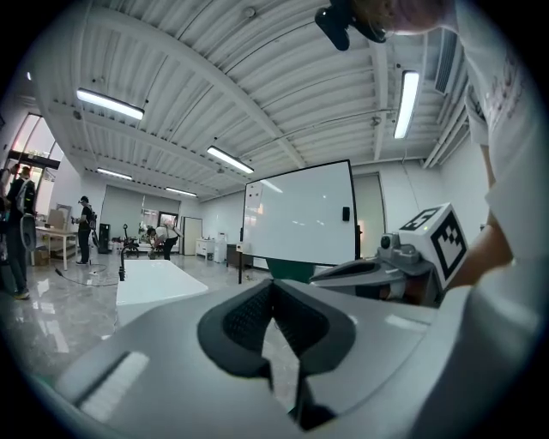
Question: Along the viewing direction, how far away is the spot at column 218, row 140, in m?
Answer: 2.093 m.

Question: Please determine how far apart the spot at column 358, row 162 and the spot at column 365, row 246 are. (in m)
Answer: 1.780 m.

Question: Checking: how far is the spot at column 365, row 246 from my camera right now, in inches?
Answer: 92.3 in.

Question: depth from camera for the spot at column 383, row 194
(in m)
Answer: 2.229 m.

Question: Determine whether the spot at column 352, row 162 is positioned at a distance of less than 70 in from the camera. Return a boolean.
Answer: False

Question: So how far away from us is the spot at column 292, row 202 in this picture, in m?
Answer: 1.133 m.

